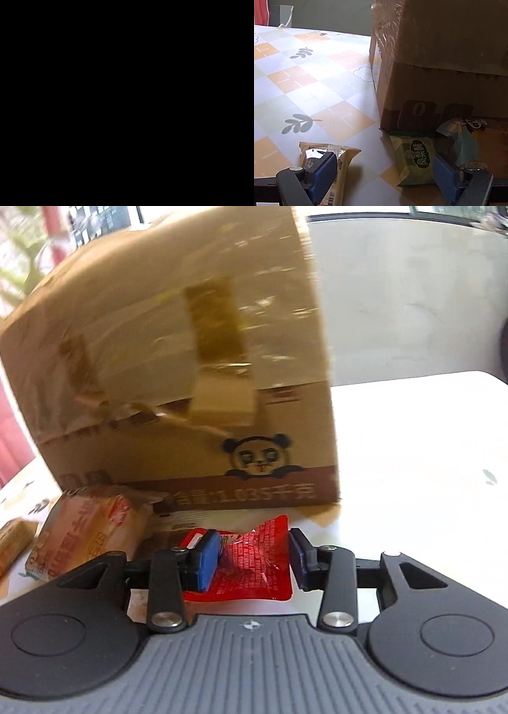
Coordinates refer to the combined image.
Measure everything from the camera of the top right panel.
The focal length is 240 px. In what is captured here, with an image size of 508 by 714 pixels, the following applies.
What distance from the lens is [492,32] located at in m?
0.20

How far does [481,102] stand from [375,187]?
14.3cm

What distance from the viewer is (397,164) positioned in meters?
0.24

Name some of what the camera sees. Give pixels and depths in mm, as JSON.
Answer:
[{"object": "desk", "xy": [258, 87], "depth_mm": 304}]

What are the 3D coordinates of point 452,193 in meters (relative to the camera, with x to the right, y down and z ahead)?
(0.031, 0.039, 0.098)

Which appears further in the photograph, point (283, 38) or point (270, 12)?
point (270, 12)

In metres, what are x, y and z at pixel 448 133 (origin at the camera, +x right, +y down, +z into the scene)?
(0.067, 0.030, 0.236)

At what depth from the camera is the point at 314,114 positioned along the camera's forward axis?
0.929ft

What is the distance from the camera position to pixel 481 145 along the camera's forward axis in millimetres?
207

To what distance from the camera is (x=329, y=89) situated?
0.33 meters

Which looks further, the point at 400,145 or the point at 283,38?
the point at 283,38

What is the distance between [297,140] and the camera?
24.8 centimetres

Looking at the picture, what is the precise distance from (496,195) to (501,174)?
120mm

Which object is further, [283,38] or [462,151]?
[283,38]

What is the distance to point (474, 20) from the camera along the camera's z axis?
19.1cm

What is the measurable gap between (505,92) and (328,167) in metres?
0.21

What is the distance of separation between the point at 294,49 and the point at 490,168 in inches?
14.06

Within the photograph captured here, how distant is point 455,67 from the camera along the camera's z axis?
218 mm
